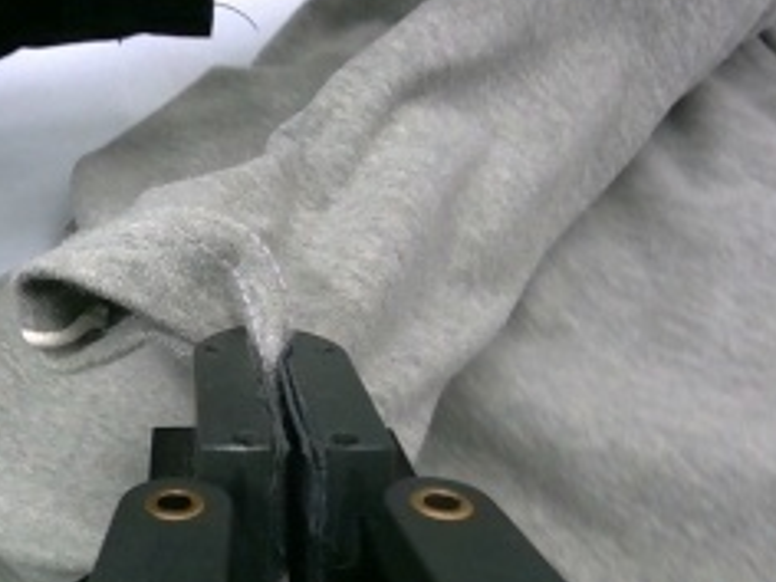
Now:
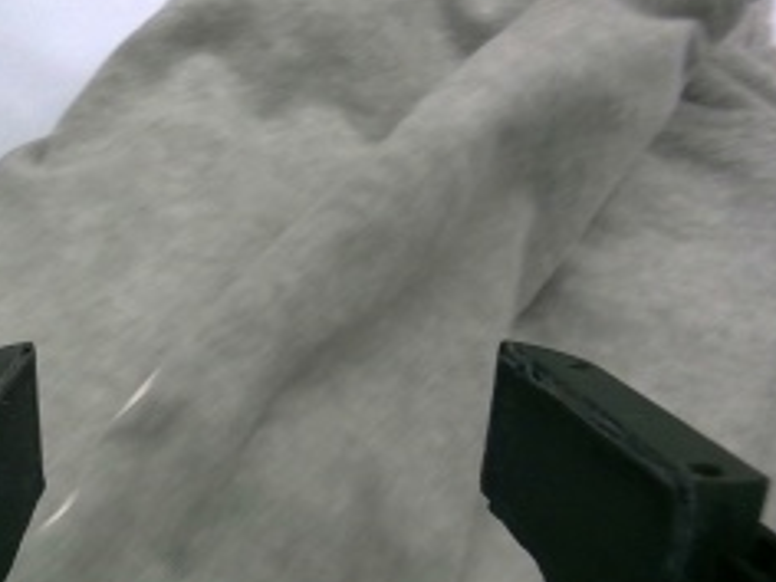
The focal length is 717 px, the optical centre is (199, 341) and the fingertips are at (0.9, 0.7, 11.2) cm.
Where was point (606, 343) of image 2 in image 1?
[698, 263]
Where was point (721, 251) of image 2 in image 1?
out of view
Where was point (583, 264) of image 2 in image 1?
[688, 201]
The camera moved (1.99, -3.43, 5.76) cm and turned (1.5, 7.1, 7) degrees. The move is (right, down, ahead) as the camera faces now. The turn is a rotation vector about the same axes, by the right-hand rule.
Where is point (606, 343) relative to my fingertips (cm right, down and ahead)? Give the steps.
Same point in image 1: (698, 263)
Lens distortion: small
Without the rotation = (698, 263) rotated by (-1.5, -7.1, -7) degrees = (564, 236)
Parallax in y = 236 - 343 = -107 px
Pixels from centre = 236 - 341 = -105 px
Depth = (focal length × move down - pixels from centre × move ahead) / parallax = (717 × (-3.43) - (-105) × 5.76) / (-107) = (-2459.31 - (-604.8)) / (-107) = -1854.51 / (-107) = 17.3 cm
Right of the camera = (x - centre x) × depth / focal length = (606 - 199) × 17.3 / 717 = 9.8 cm
Down from the camera = (y - centre y) × depth / focal length = (343 - 341) × 17.3 / 717 = 0.0 cm
Offset = (right, down, depth) - fingertips = (9.8, 0.0, 17.3) - (0.9, 0.7, 11.2) = (8.9, -0.7, 6.1) cm
Is that point where the fingertips would close? no
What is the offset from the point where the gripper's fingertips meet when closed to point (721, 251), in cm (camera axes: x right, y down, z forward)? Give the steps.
Same point in image 1: out of view, so can't triangulate
Depth by eye ≈ 18.0 cm
Right of the camera ≈ 13.3 cm
Down from the camera ≈ -2.3 cm
Offset = (right, down, depth) - fingertips = (13.3, -2.3, 18.0) - (0.9, 0.7, 11.2) = (12.4, -3.0, 6.8) cm
Is that point where the fingertips would close? no
